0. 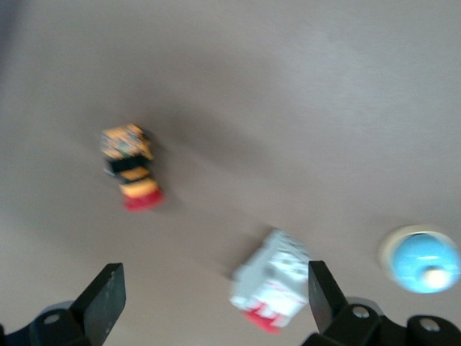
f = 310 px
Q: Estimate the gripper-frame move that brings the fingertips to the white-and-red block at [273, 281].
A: 4.3 cm to the right / 6.1 cm down / 9.5 cm forward.
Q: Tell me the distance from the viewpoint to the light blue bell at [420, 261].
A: 28.6 cm.
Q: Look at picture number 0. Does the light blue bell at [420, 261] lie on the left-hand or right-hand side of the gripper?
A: Right.
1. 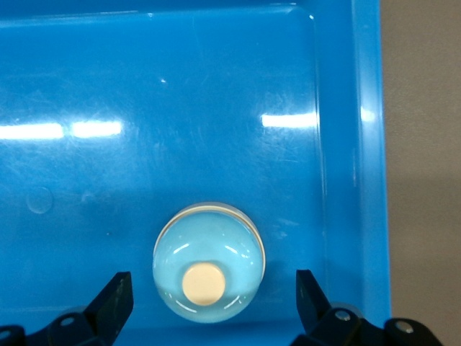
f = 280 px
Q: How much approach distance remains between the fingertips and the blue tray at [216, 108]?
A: 1.3 cm.
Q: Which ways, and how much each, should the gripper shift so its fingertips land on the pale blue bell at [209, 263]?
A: 0.0 cm to the left / 2.2 cm up / 3.1 cm back.
